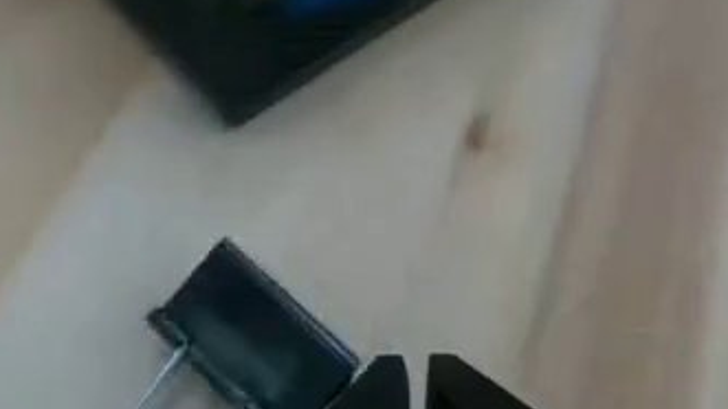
<question>So how far away from us is the point at <649, 170> in this picture?</question>
<answer>0.169 m</answer>
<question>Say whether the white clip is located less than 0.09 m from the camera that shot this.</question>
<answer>I can't spot any white clip.</answer>
<question>If I'm looking through this camera, how far away is the point at <108, 339>?</question>
<answer>0.131 m</answer>
<question>Give the pixel coordinates of the binder clip.</question>
<answer><251, 341></answer>
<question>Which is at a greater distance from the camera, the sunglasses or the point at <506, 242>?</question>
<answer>No sunglasses in view, so I can't say.</answer>
